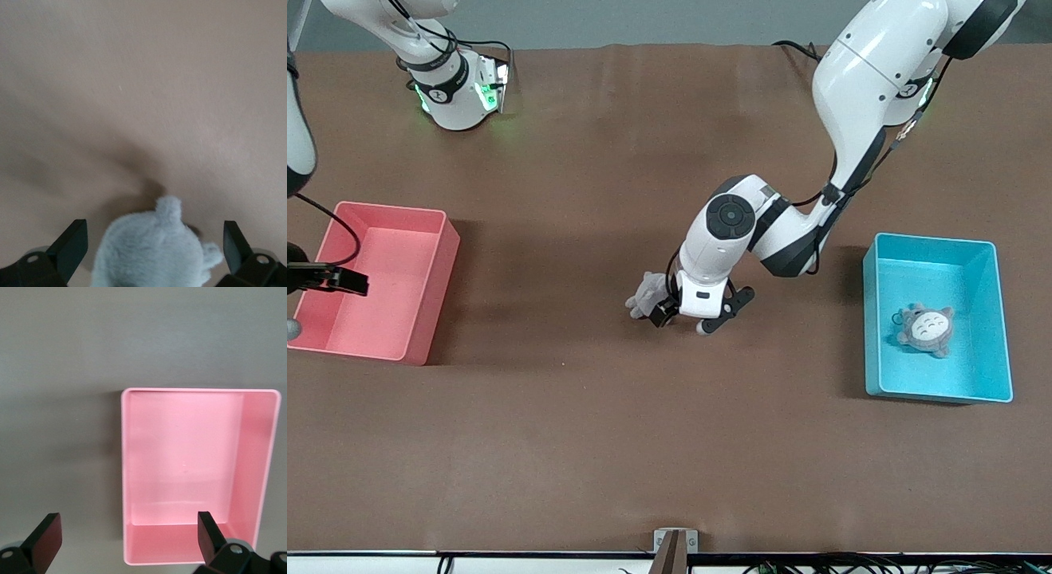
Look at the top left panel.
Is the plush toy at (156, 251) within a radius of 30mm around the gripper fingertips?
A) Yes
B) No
A)
